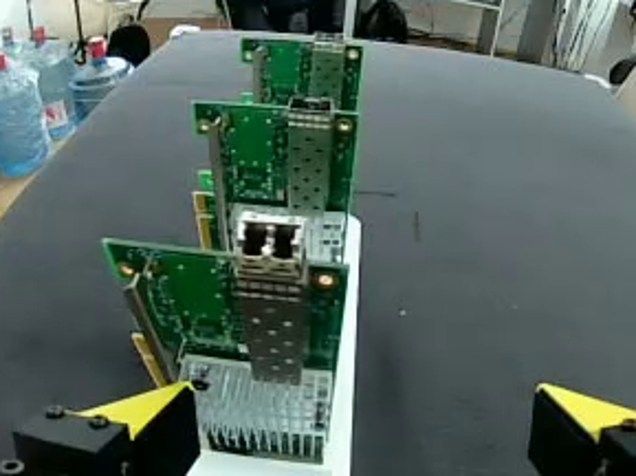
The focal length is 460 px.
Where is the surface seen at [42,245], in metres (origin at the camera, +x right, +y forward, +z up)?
(-0.217, 0.318, -0.008)

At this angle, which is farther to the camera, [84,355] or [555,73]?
[555,73]

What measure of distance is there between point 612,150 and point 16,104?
1827mm

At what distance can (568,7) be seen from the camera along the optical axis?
2088mm

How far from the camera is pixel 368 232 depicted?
344 millimetres

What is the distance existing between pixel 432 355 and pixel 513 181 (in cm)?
21.4

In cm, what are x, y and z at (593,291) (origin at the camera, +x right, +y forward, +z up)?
(20.6, 30.4, -4.3)

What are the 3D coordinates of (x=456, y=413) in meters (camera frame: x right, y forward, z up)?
(0.076, 0.239, -0.099)

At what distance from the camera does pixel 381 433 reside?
230 millimetres

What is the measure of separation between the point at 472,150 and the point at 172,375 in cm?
37.5

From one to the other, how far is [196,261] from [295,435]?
87 mm

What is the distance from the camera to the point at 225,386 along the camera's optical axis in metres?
0.15

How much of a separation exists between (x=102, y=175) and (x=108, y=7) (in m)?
1.79

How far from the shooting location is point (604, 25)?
1839mm

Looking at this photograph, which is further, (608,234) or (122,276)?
(608,234)

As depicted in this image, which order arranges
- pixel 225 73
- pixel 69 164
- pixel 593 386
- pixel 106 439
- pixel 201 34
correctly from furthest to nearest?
pixel 201 34, pixel 225 73, pixel 69 164, pixel 593 386, pixel 106 439

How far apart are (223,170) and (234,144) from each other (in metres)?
0.01

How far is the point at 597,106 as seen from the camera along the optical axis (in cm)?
54.5

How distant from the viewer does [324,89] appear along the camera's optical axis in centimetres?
23.2

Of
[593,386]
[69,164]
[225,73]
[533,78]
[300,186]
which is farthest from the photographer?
[533,78]

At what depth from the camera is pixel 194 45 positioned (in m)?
0.61

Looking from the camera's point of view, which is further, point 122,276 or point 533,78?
point 533,78

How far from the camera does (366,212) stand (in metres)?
0.36
